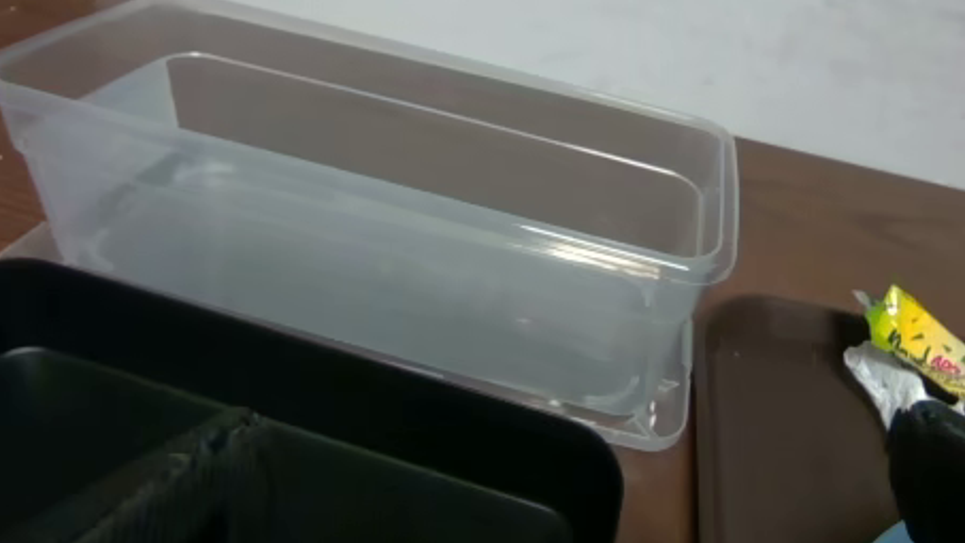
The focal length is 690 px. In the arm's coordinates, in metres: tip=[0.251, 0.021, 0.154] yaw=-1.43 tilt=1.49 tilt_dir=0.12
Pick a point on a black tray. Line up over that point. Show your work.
Black tray: pixel (58, 367)
Where the gripper would land: below the picture
Gap right in the picture: about -0.187 m
Gap up in the picture: about 0.145 m
Picture right, in the arm's axes = (cos(yaw), sin(yaw)) = (cos(-1.43), sin(-1.43)) = (0.140, -0.990)
Picture up, in the arm's axes = (-sin(yaw), cos(yaw)) = (0.990, 0.140)
Move = gap right * picture right + gap up * picture up = -0.187 * (0.140, -0.990) + 0.145 * (0.990, 0.140) = (0.117, 0.205) m
New position = tip + move = (0.251, 0.021) + (0.117, 0.205) = (0.368, 0.226) m
Distance to move = sqrt(0.117^2 + 0.205^2) = 0.236 m
Already lined up (within 0.02 m)? 0.236 >= 0.02, so no
